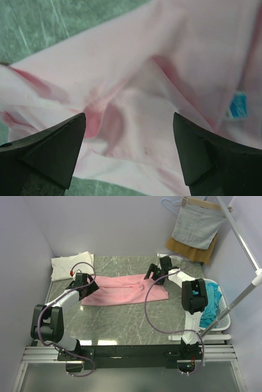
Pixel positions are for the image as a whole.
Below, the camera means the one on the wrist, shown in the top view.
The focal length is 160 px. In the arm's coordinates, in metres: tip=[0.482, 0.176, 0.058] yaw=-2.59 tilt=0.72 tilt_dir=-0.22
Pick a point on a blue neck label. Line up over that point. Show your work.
Blue neck label: at (238, 104)
Going straight down, the gripper lands at: (147, 103)
Gap right in the image ≈ 0.083 m
Gap up in the image ≈ 0.017 m
Image right, in the arm's axes = (cos(yaw), sin(yaw)) = (cos(-2.59), sin(-2.59)) = (-0.852, -0.524)
Image up, in the arm's axes = (-sin(yaw), cos(yaw)) = (0.524, -0.852)
Move = gap right × image right + gap up × image up = 0.083 × (-0.852, -0.524) + 0.017 × (0.524, -0.852) = (-0.062, -0.058) m
Goal = tip + move = (0.482, 0.176) + (-0.062, -0.058) = (0.420, 0.118) m
Length of the move = √((-0.062)² + (-0.058)²) = 0.085 m
Lined up before moving (within 0.02 m)? 0.085 ≥ 0.02, so no
